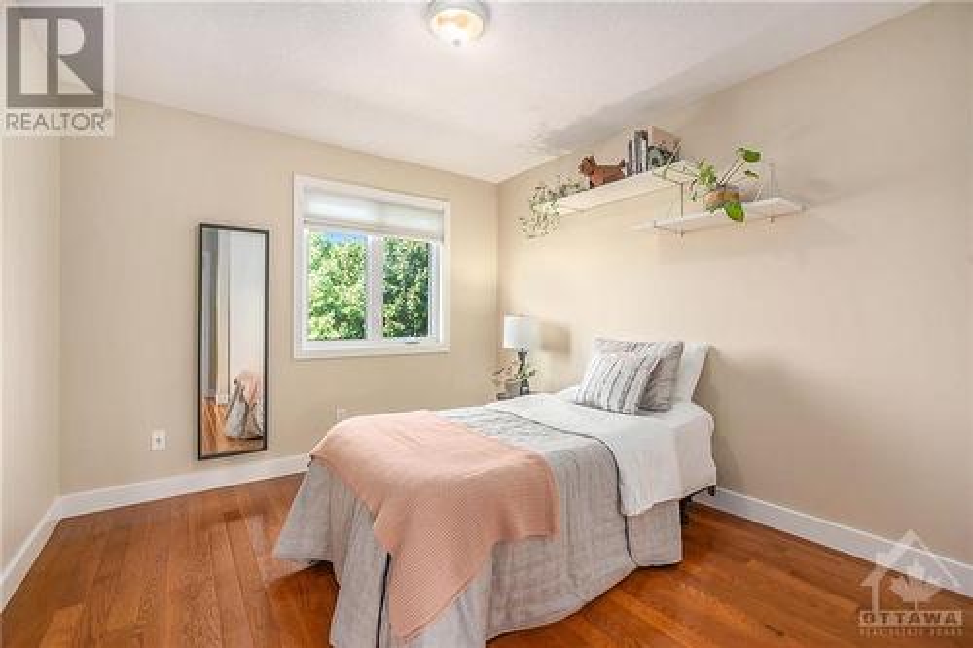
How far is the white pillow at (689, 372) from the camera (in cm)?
268.9
